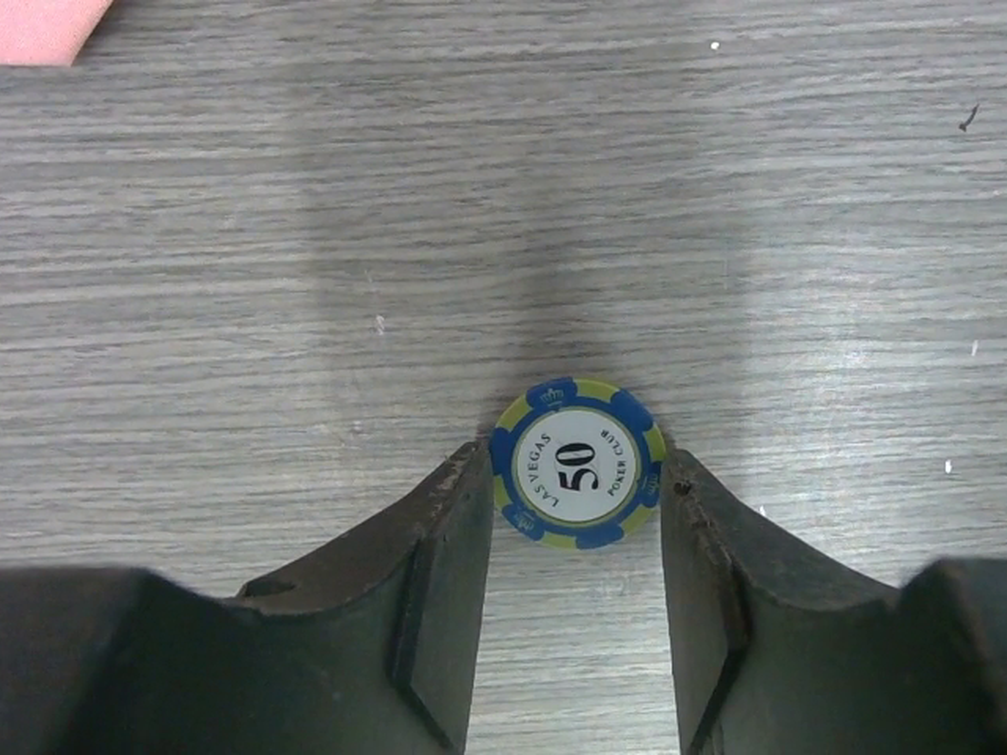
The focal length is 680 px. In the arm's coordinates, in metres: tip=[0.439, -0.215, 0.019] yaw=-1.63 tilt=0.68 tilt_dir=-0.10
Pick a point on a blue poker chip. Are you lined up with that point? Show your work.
Blue poker chip: pixel (576, 439)
Where the gripper would land if lowered straight down: (572, 463)
Offset right in the image ≈ 0.002 m
Offset up in the image ≈ 0.006 m
Image right, in the arm's axes = (cos(yaw), sin(yaw)) = (cos(-1.63), sin(-1.63)) = (-0.059, -0.998)
Image up, in the arm's axes = (-sin(yaw), cos(yaw)) = (0.998, -0.059)
Move = offset right × image right + offset up × image up = 0.002 × (-0.059, -0.998) + 0.006 × (0.998, -0.059) = (0.006, -0.002) m
New position = tip + move = (0.439, -0.215) + (0.006, -0.002) = (0.445, -0.217) m
Distance to move = √(0.006² + (-0.002)²) = 0.006 m
Lined up (within 0.02 m)? 0.006 < 0.02, so yes
